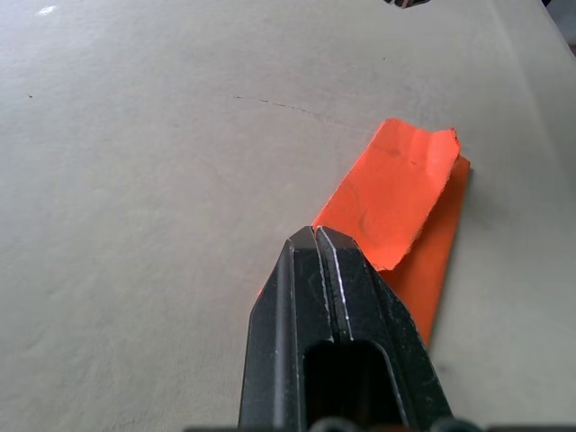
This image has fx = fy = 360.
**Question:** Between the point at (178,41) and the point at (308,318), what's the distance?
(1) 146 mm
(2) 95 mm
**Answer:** (1)

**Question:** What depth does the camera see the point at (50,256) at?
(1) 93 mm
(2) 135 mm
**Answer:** (1)

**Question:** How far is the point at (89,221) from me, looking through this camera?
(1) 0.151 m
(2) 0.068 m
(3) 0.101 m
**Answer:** (3)

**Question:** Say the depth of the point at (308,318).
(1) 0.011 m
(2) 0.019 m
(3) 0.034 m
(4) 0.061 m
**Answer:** (4)

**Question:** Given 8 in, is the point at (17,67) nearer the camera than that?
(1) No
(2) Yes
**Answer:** (2)

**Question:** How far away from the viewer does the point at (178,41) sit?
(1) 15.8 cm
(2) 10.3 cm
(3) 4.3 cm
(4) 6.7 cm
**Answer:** (1)

